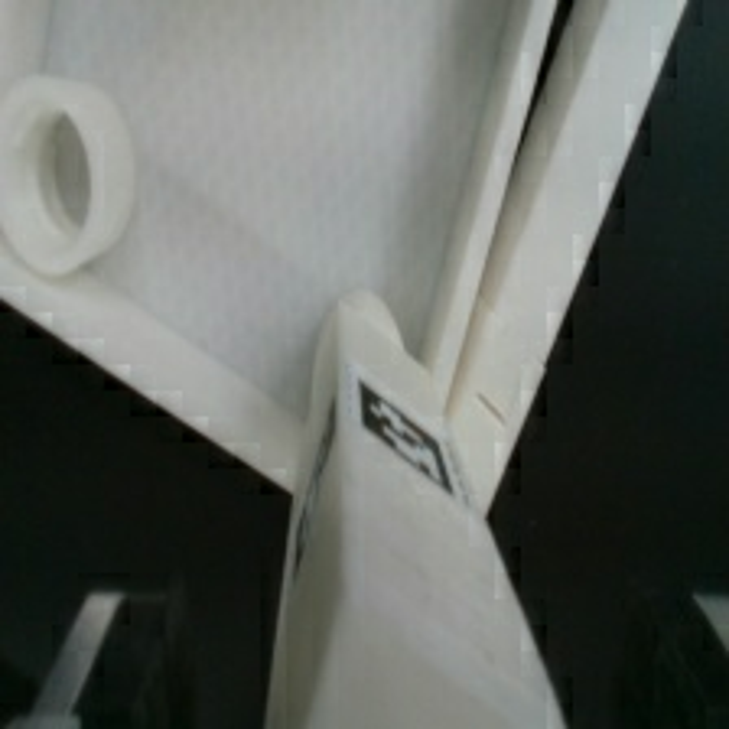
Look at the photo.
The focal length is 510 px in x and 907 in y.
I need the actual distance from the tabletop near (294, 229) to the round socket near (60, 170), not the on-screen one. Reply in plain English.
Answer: Estimated: 8.0 cm.
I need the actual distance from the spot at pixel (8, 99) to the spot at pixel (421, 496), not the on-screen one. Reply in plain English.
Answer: Estimated: 14.3 cm.
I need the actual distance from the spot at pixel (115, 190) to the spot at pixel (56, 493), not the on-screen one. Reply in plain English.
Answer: Estimated: 7.6 cm.
